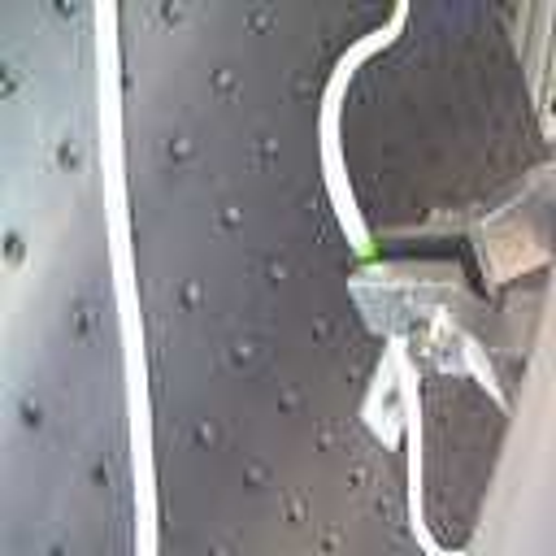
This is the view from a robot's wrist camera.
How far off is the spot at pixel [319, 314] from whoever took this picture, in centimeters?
17.7 cm
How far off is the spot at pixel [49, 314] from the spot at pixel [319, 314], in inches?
3.9 in
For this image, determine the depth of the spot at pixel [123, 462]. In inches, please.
5.1 in
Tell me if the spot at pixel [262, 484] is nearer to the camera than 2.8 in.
no
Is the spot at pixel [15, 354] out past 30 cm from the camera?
no
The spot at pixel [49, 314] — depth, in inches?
4.6 in
